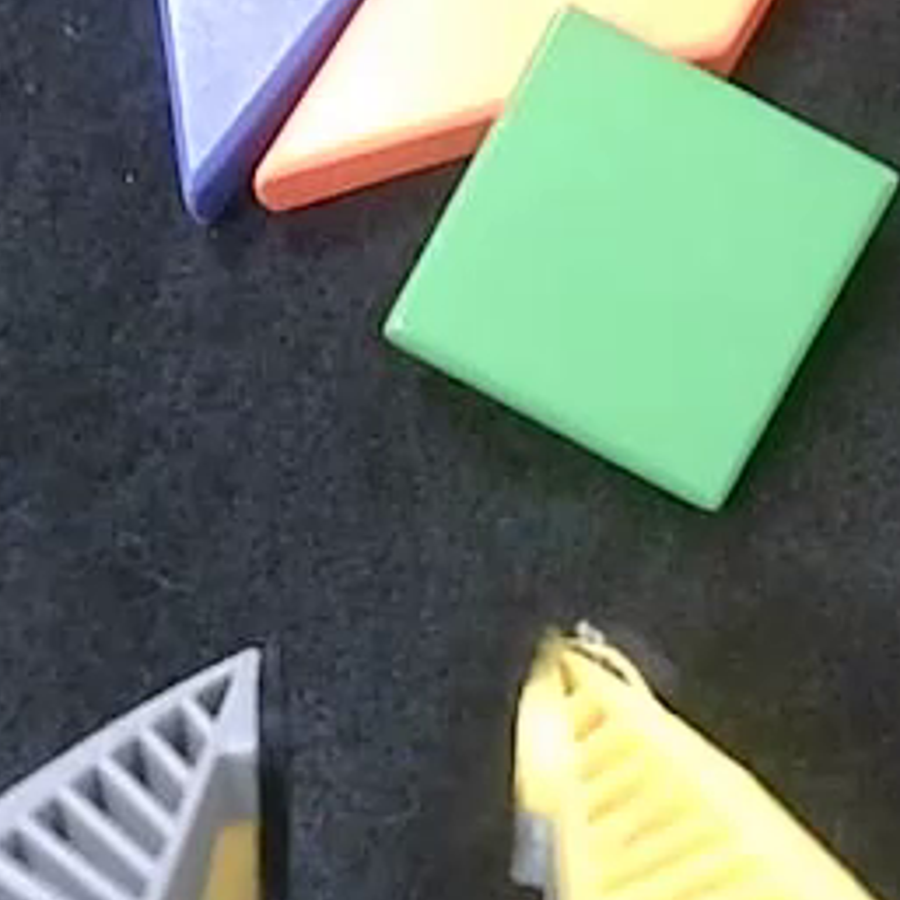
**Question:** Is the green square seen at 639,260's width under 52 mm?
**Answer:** Yes.

